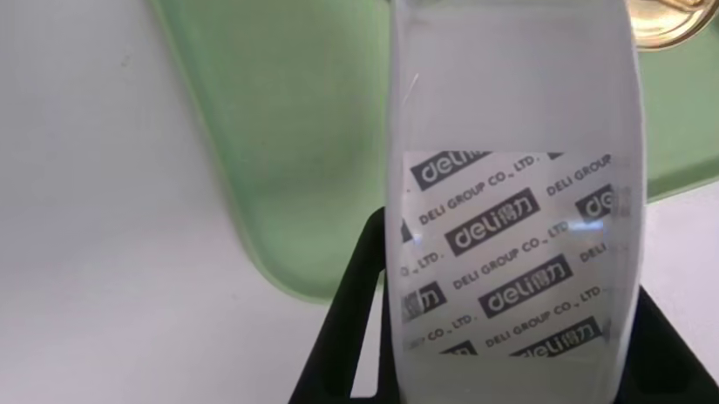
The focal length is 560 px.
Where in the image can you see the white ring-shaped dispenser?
(513,215)

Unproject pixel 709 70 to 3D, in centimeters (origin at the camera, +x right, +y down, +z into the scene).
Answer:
(16.2, -6.1, 24.5)

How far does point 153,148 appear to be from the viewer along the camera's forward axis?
0.828ft

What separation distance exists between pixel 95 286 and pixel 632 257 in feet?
0.798

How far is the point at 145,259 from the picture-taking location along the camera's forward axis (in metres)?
0.260

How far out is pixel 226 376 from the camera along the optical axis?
270 mm

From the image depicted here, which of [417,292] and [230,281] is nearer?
[417,292]

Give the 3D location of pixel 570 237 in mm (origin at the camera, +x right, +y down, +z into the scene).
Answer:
(31, 5, 79)

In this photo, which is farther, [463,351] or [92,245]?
[92,245]

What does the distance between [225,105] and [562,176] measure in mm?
192

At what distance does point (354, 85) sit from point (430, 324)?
0.175 m

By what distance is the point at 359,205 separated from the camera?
25.5cm

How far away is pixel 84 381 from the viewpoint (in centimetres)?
26.9

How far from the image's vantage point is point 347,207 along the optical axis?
0.255m

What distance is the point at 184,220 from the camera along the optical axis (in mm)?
257

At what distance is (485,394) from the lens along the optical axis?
88mm

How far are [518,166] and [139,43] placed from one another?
20.7 cm

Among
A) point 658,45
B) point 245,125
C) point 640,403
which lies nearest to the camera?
point 640,403
